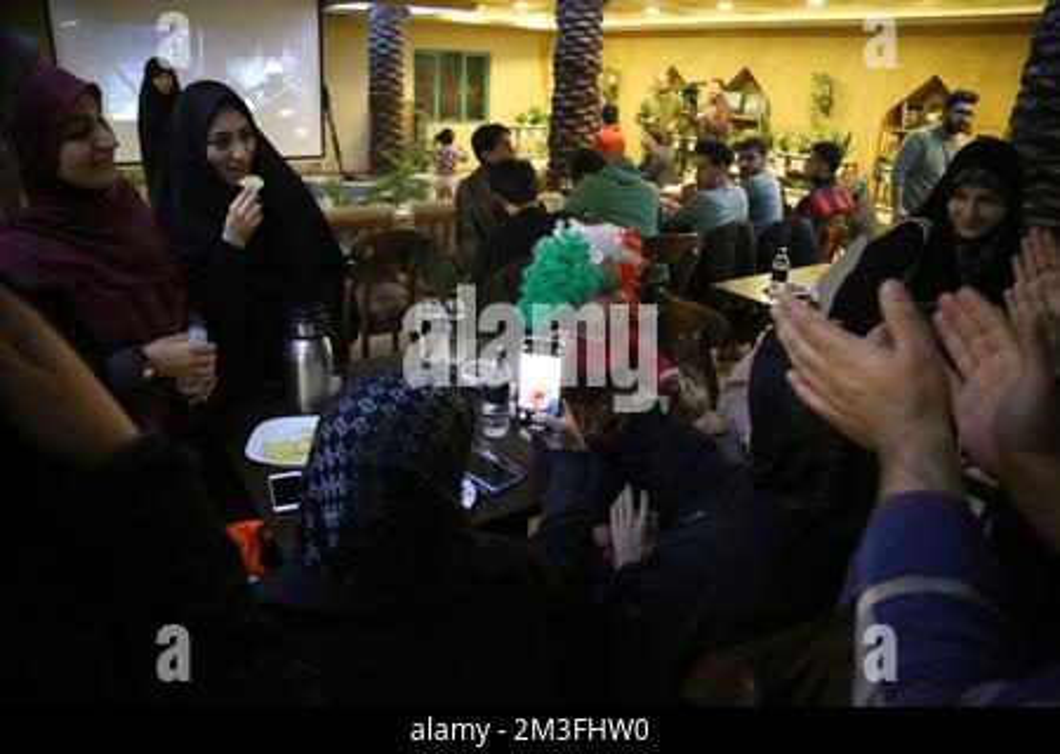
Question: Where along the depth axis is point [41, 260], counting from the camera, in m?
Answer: Seen from the camera, point [41, 260] lies at a depth of 2.06 m.

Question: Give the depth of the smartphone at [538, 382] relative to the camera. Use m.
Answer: The smartphone at [538, 382] appears at a camera distance of 2.54 m.

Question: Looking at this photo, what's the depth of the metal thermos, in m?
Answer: The distance from the camera to the metal thermos is 2.49 m.

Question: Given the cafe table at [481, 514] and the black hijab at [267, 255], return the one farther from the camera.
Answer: When the cafe table at [481, 514] and the black hijab at [267, 255] are compared by camera distance, the farther is the black hijab.

